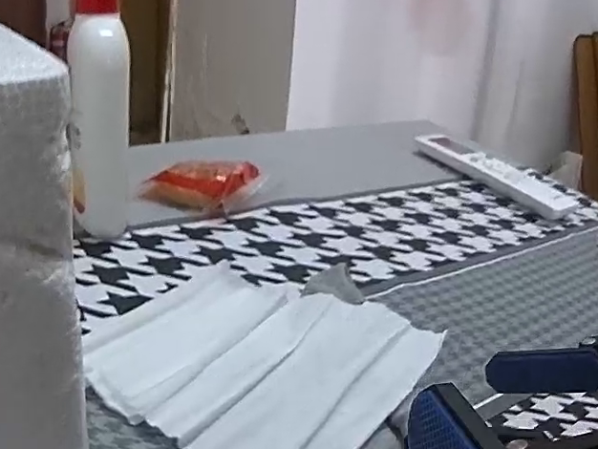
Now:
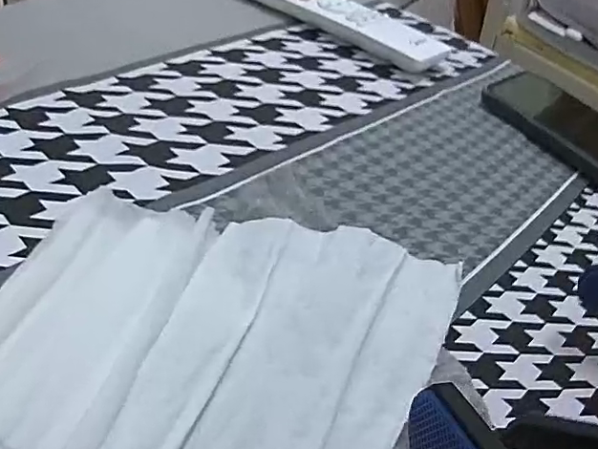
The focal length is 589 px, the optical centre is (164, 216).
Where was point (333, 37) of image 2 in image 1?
[494, 191]
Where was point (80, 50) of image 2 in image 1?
[311, 178]
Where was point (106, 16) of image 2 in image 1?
[324, 157]
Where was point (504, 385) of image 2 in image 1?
out of view
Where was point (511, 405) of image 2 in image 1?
out of view
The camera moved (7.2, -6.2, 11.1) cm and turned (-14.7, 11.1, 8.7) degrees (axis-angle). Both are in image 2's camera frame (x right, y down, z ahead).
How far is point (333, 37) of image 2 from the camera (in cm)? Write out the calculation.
Match in image 1: (494, 191)
Lens distortion: too large to triangulate
Depth by eye ≈ 40.3 cm
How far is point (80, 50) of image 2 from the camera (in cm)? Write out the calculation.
Match in image 1: (311, 178)
Lens distortion: too large to triangulate
Depth by eye ≈ 38.0 cm
